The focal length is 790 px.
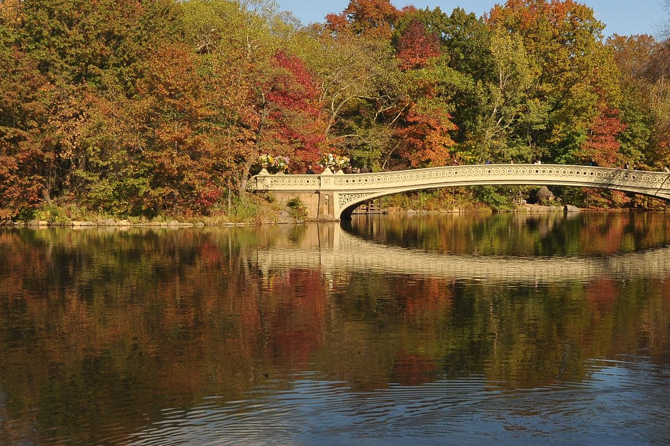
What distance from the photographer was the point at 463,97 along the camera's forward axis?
218 feet

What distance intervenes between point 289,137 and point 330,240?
53.8 feet

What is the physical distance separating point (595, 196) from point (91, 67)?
44470 mm

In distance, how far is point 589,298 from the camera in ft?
68.7

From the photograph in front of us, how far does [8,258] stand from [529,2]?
57.4 meters

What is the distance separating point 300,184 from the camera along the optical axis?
52.8 meters

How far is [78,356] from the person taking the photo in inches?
544

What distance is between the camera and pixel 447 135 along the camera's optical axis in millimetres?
63979

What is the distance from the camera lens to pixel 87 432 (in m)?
9.77

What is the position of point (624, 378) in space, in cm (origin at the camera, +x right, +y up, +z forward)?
(466, -250, 1257)

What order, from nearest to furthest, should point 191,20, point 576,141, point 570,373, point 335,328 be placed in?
point 570,373 < point 335,328 < point 191,20 < point 576,141

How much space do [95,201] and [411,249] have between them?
22718 mm

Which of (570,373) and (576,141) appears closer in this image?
(570,373)

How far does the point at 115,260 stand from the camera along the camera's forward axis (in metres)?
29.0

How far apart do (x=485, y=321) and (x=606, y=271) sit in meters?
11.2

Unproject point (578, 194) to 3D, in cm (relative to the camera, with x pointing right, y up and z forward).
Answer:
(2220, 255, 7253)

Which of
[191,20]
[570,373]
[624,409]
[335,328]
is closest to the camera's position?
[624,409]

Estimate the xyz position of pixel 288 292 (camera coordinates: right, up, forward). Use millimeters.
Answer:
(-1274, -1936, 21524)

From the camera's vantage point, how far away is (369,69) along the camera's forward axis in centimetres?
5918

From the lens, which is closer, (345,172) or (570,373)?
(570,373)

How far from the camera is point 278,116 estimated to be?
52.7m

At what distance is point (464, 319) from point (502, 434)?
26.5 ft

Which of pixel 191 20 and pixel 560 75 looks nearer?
pixel 191 20
